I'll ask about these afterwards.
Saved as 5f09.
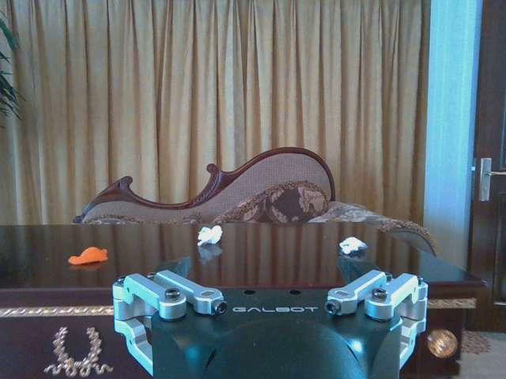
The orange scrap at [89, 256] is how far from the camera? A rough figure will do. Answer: 0.5 m.
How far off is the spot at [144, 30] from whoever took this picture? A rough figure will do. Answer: 2.4 m.
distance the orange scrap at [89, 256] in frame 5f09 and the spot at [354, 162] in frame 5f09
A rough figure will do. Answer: 2.5 m.
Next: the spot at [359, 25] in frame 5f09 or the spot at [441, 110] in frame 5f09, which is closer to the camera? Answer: The spot at [441, 110] in frame 5f09.
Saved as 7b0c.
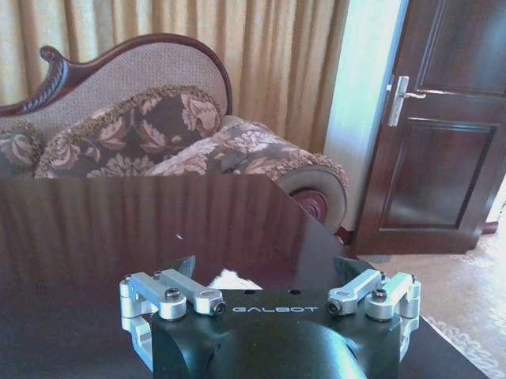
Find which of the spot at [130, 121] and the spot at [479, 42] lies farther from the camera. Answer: The spot at [479, 42].
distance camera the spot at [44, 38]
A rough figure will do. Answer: 1.7 m.
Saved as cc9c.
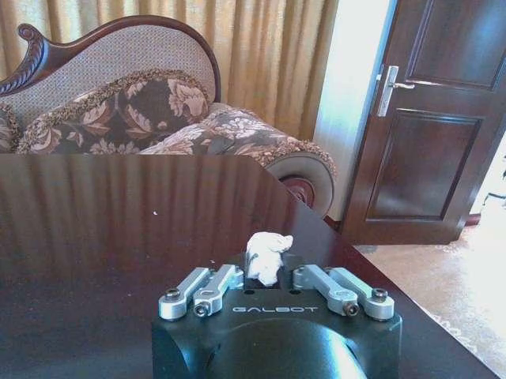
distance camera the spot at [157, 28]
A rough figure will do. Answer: 1.4 m.
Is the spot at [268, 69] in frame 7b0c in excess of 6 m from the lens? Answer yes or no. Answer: No.
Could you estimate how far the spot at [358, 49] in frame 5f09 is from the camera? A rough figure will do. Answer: 2.6 m.
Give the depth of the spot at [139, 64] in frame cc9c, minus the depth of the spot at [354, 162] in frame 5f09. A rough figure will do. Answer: -1.3 m.
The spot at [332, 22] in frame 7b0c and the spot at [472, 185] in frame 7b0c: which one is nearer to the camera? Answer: The spot at [472, 185] in frame 7b0c.
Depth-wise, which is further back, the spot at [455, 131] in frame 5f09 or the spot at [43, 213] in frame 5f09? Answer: The spot at [43, 213] in frame 5f09.
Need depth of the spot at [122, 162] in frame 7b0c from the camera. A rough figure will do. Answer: 1.2 m.
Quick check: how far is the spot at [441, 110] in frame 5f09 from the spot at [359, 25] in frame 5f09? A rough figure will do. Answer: 1.0 m.
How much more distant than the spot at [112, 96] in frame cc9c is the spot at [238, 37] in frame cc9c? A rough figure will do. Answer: 0.9 m.
